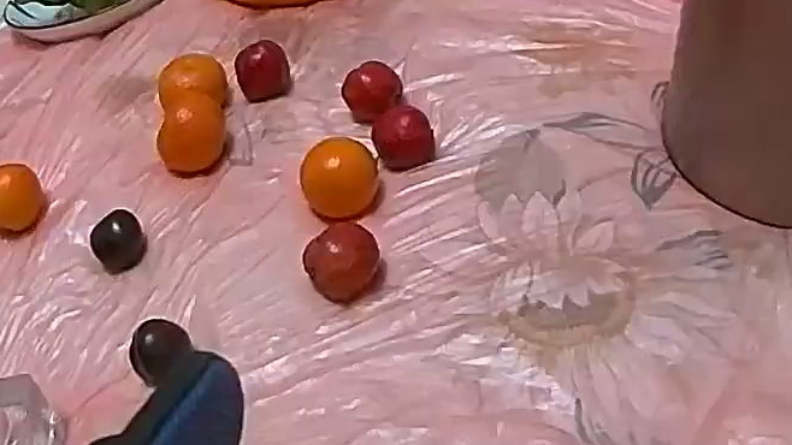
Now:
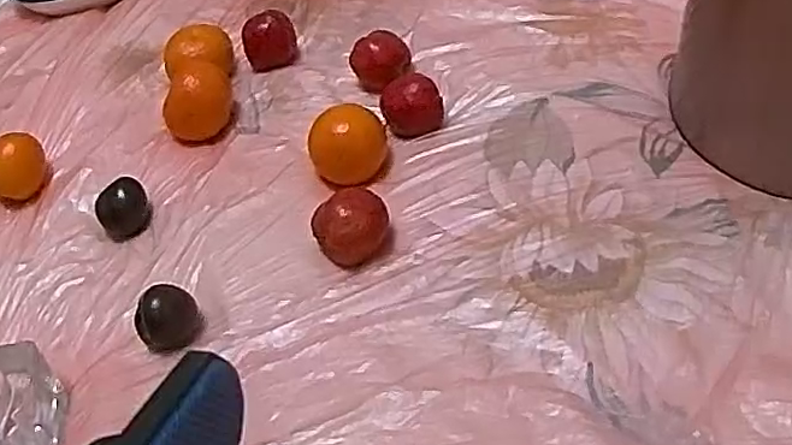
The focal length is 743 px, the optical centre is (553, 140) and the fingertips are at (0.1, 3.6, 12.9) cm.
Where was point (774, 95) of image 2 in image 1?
[767, 123]
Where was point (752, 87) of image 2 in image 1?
[745, 115]
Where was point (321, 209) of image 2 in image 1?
[313, 244]
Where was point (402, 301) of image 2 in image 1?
[393, 336]
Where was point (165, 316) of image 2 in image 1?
[159, 351]
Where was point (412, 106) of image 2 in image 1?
[403, 139]
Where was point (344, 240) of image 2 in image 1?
[335, 275]
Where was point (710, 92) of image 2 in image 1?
[703, 120]
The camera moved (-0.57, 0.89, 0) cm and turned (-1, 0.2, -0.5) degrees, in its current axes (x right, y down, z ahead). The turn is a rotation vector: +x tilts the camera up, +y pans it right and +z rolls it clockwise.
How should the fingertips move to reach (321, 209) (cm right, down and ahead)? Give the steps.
Same point in image 1: (313, 244)
Lens distortion: too large to triangulate
Depth by eye ≈ 30.4 cm
Right of the camera ≈ -9.9 cm
Down from the camera ≈ 3.0 cm
From the fingertips = (right, down, depth) - fingertips = (-9.9, 3.0, 30.4) - (0.1, 3.6, 12.9) = (-10.0, -0.6, 17.5) cm
Between the fingers? no
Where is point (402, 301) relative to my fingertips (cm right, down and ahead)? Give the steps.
Same point in image 1: (393, 336)
Lens distortion: too large to triangulate
Depth by eye ≈ 28.4 cm
Right of the camera ≈ -6.0 cm
Down from the camera ≈ 6.4 cm
From the fingertips = (right, down, depth) - fingertips = (-6.0, 6.4, 28.4) - (0.1, 3.6, 12.9) = (-6.1, 2.8, 15.5) cm
Between the fingers? no
